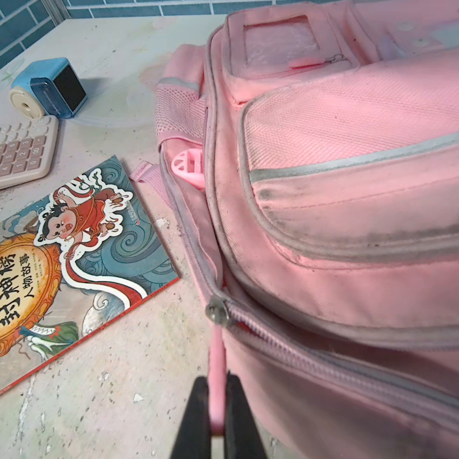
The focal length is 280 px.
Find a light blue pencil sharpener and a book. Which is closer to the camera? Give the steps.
Light blue pencil sharpener: pixel (48, 90), depth ≈ 39.3 cm
Book: pixel (20, 294), depth ≈ 26.1 cm
Depths: 26.1 < 39.3
Answer: book
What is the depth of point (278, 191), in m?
0.17
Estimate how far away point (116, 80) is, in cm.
46.3
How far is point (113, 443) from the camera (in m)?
0.18
